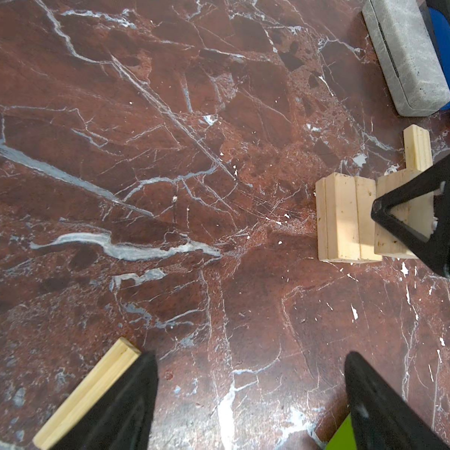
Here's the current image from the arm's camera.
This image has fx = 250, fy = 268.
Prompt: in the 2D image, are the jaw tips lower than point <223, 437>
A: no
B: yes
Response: A: no

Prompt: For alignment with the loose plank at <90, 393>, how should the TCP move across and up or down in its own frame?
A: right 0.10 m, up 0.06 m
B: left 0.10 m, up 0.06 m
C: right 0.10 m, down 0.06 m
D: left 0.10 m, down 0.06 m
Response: D: left 0.10 m, down 0.06 m

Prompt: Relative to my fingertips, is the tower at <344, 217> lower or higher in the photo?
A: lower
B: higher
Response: B: higher

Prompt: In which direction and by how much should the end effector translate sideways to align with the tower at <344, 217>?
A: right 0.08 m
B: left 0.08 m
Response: A: right 0.08 m

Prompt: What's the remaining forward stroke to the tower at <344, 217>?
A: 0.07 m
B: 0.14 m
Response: B: 0.14 m

